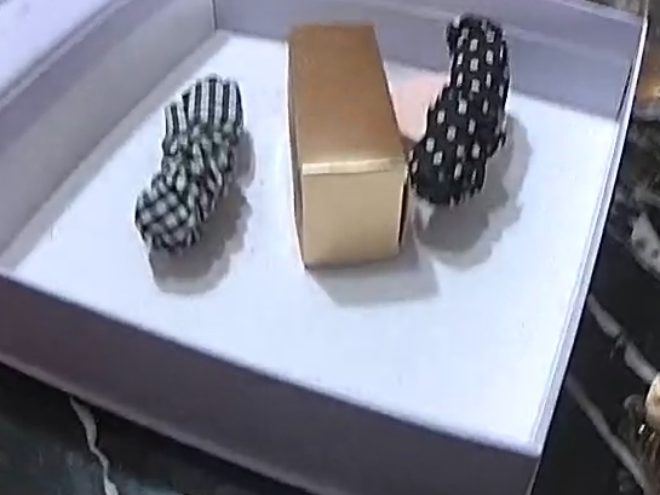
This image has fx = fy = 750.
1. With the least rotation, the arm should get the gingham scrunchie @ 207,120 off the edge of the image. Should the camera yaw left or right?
Right.
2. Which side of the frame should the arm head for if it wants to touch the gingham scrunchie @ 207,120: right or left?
Left.
